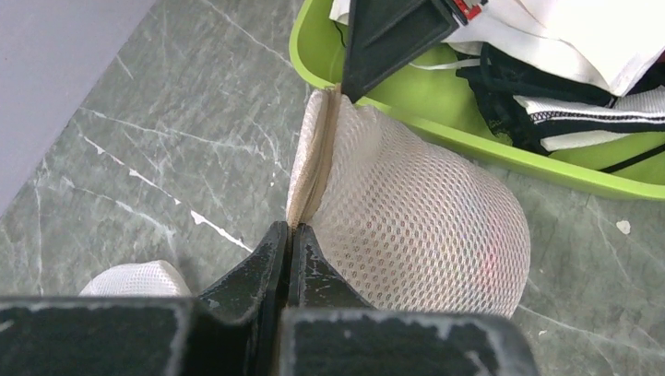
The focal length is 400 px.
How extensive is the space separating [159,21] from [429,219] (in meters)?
0.529

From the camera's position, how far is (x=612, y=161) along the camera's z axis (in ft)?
1.069

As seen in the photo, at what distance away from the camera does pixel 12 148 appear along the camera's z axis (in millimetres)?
501

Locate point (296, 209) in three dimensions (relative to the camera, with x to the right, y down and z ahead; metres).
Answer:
(-0.013, 0.008, 0.147)

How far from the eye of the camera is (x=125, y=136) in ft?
1.628

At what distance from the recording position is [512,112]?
0.991 ft

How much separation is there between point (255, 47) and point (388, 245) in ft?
1.256

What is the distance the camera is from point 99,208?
47.0cm

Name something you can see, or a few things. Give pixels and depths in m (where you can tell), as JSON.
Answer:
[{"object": "mesh dome", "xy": [424, 225]}, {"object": "faint red glow", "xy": [489, 255], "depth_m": 0.204}]

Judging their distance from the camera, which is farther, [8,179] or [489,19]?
[8,179]

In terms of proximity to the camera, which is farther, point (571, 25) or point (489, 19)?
point (489, 19)

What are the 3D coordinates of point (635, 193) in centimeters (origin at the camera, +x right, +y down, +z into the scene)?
(18.1, 0.4, 24.6)

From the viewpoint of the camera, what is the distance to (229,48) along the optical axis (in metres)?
0.495

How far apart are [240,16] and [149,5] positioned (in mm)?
169

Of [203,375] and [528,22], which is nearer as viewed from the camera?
[203,375]

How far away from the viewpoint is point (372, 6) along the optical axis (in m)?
0.228

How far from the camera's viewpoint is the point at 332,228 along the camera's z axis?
16.9 centimetres

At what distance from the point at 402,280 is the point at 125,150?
43.5 centimetres
